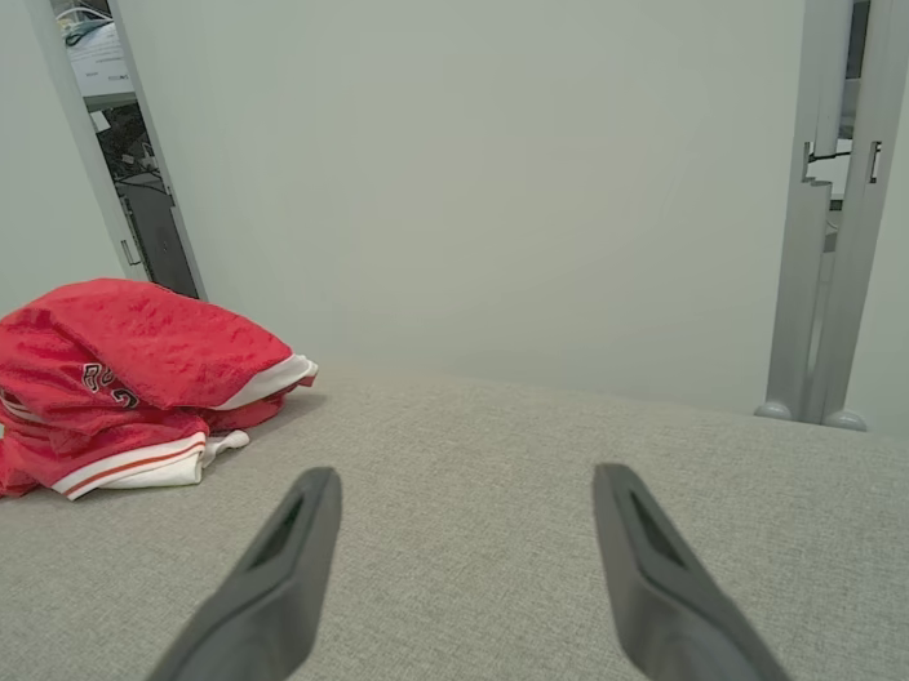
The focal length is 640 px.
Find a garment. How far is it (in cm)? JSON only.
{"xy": [128, 386], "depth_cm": 41.9}
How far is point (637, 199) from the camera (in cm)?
67.0
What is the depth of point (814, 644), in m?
0.244
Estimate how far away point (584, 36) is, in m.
0.627
